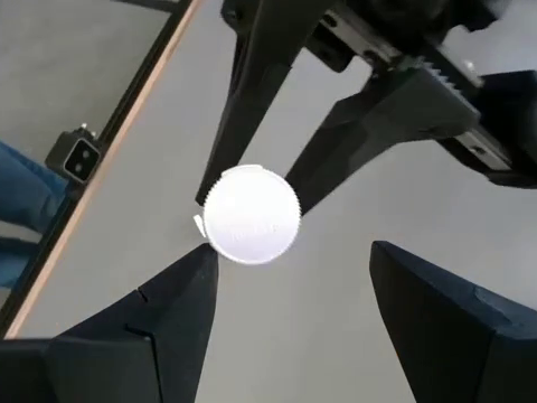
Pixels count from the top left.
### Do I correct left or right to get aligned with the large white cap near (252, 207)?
left

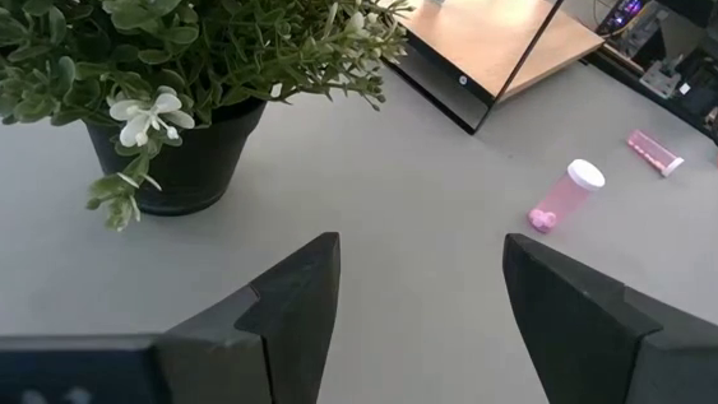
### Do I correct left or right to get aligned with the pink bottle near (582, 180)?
right

